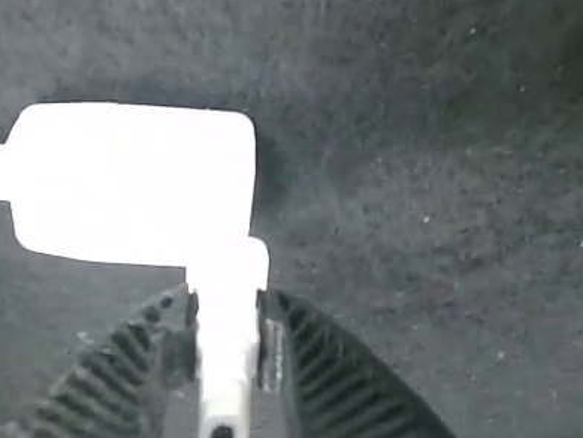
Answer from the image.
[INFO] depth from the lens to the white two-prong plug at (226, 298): 12.6 cm
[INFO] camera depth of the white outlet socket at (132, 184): 13.5 cm
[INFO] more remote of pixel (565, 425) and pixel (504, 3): pixel (565, 425)
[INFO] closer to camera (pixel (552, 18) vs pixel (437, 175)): pixel (552, 18)
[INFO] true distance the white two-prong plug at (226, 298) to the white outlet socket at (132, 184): 3.1 cm
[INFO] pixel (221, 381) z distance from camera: 11.8 cm
